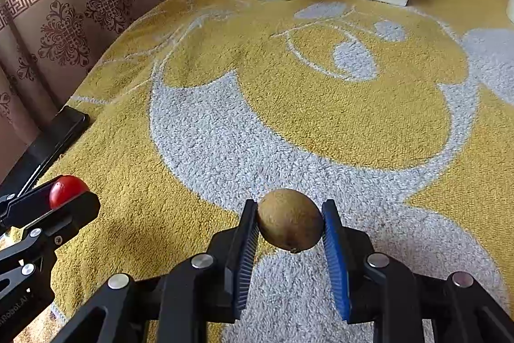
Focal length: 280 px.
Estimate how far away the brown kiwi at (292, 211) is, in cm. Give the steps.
Physical size ≈ 2.5 cm
Edge pixels: (279, 248), (300, 192)
Apparent size = √((300 − 279)² + (248 − 192)²) = 60 px
Depth = focal length × physical size ÷ apparent size = 280 × 2.5 ÷ 60 = 11.7 cm
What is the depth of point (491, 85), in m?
0.200
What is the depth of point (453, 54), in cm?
23.1
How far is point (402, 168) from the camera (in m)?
0.168
